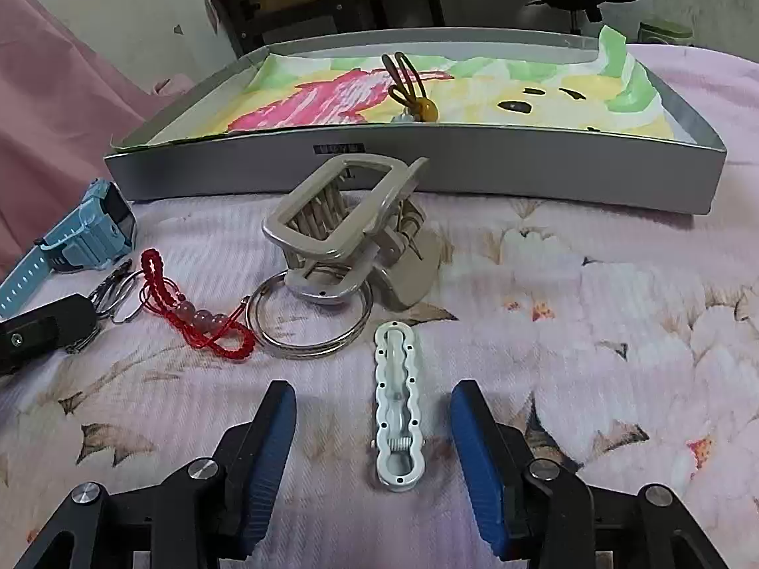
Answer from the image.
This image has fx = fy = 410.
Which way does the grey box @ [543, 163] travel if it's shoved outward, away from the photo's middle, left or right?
Right
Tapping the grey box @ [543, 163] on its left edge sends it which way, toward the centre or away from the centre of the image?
Away from the centre
